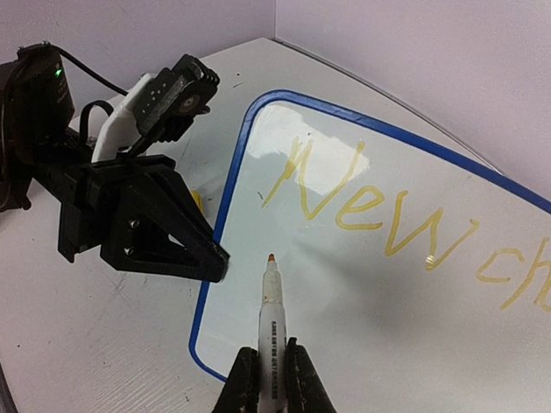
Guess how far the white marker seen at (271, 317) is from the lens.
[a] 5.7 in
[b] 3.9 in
[b] 3.9 in
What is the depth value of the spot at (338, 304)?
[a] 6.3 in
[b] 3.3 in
[a] 6.3 in
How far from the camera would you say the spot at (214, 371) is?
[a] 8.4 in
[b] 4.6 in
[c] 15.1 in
[a] 8.4 in
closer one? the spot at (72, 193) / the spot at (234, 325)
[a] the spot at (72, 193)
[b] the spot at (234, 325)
[a] the spot at (72, 193)
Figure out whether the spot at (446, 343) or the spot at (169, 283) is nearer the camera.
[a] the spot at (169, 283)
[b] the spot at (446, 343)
[b] the spot at (446, 343)
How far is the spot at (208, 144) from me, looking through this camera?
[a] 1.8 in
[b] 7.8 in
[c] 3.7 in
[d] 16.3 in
[d] 16.3 in
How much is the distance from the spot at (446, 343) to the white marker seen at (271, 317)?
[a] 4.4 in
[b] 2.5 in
[a] 4.4 in
